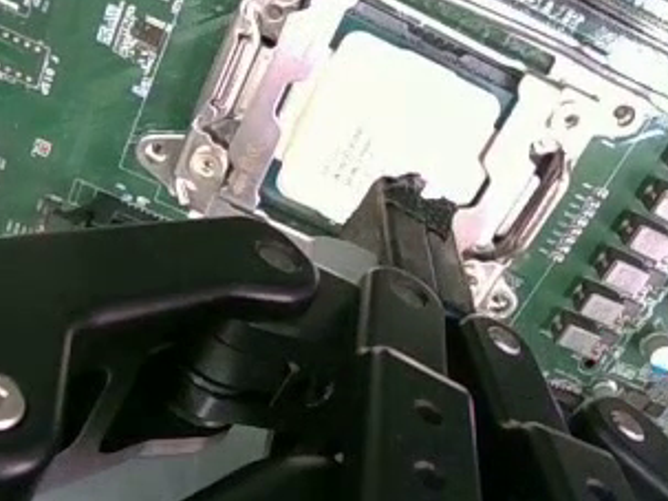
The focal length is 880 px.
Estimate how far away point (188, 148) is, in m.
0.20
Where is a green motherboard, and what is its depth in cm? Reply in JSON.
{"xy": [29, 54], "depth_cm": 19.9}
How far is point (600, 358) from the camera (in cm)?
23.5
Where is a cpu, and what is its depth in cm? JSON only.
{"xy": [380, 129], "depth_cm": 19.5}
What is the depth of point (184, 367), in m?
0.11
